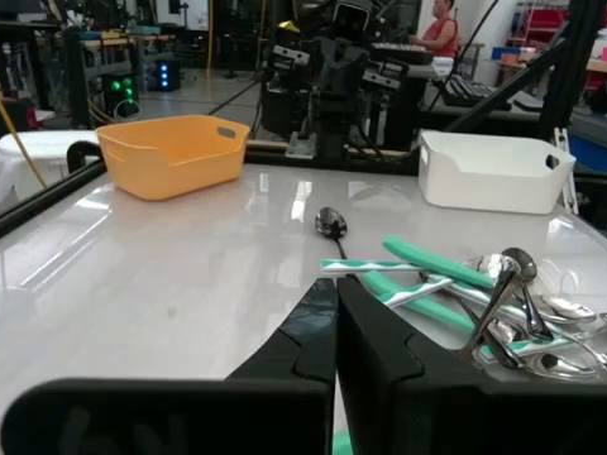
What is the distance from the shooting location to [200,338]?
333 millimetres

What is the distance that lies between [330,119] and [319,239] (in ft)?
1.011

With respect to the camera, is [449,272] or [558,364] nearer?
[558,364]

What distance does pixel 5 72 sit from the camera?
3367 mm

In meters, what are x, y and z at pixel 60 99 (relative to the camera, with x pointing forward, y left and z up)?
(3.556, 2.157, 1.137)

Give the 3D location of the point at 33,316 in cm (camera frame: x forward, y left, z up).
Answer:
(33.9, 23.0, -7.6)

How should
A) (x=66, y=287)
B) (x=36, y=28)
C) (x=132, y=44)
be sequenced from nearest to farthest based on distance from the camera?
1. (x=66, y=287)
2. (x=36, y=28)
3. (x=132, y=44)

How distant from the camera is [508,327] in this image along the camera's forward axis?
13.83 inches

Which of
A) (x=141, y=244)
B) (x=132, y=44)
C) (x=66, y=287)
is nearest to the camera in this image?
(x=66, y=287)

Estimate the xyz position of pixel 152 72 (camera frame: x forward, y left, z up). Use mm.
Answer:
(4194, 1565, 1602)

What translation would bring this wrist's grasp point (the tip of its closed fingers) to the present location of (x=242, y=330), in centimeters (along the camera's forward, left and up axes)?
(23.5, 5.9, -6.7)

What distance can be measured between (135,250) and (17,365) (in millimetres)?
174

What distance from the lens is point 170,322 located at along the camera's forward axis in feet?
1.135

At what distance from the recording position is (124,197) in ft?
1.855

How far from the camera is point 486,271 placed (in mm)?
420

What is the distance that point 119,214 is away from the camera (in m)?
0.521

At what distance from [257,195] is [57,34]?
11.960 feet

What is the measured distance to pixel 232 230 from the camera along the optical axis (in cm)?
50.3

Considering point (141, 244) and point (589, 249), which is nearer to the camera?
point (141, 244)

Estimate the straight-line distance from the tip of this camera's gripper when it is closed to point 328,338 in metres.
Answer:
0.037

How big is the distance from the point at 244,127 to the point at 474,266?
412 mm

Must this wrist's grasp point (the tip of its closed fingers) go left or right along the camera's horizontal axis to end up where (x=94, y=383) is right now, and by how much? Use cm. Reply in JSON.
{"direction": "left", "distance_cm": 2.6}

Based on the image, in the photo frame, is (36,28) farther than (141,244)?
Yes

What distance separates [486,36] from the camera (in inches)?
140.52

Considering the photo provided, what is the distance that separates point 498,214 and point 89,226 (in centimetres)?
55.5

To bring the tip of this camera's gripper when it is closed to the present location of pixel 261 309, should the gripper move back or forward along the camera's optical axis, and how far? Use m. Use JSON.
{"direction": "forward", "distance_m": 0.263}

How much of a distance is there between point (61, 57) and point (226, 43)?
155.2 centimetres
